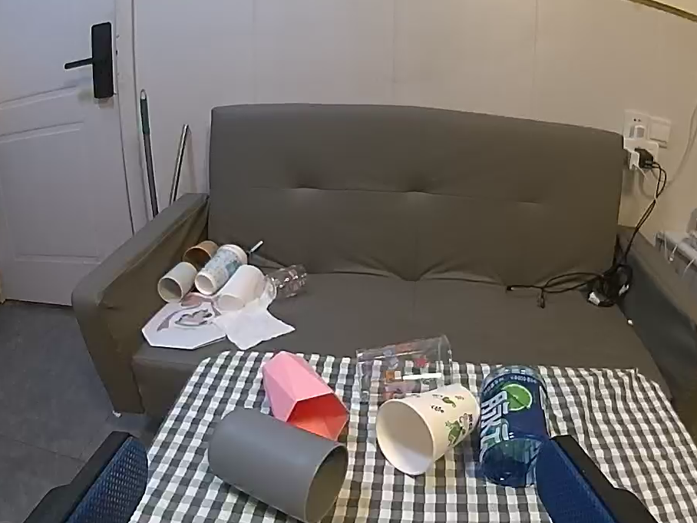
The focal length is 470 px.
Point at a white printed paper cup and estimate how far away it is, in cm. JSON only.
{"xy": [428, 427], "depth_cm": 38.3}
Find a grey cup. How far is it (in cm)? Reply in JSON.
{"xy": [279, 465], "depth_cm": 34.4}
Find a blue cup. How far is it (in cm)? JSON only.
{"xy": [513, 423], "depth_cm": 38.4}
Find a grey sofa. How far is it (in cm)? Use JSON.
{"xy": [413, 239], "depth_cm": 125.3}
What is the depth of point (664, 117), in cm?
111.6
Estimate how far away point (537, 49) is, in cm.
110.9
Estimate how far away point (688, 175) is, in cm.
117.5
